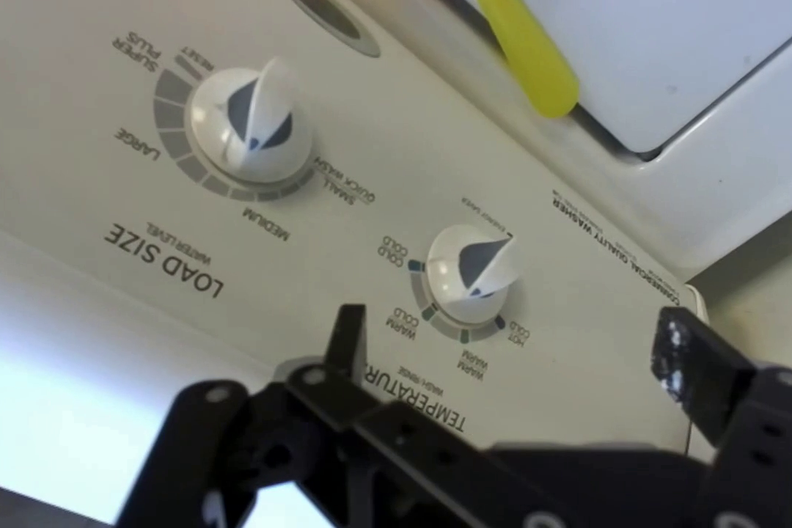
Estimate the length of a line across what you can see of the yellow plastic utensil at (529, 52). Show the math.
True size ≈ 2.1 cm
Edges: (509, 65), (550, 39)
Size in pixels = √((550 - 509)² + (65 - 39)²) = 49 px
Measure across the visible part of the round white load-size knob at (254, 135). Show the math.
True size ≈ 3.9 cm
Edges: (230, 69), (271, 182)
Size in pixels = √((271 - 230)² + (182 - 69)²) = 120 px
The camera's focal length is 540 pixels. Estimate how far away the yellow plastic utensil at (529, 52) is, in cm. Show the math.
Distance from the camera = focal length · true size / size in pixels = 540 · 2.1 / 49 = 23.1 cm
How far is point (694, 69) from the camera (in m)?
0.258
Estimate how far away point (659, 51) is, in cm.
25.3
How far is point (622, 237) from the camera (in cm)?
28.0
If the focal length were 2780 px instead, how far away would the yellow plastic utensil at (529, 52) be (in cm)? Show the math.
Distance from the camera = focal length · true size / size in pixels = 2780 · 2.1 / 49 = 119.1 cm
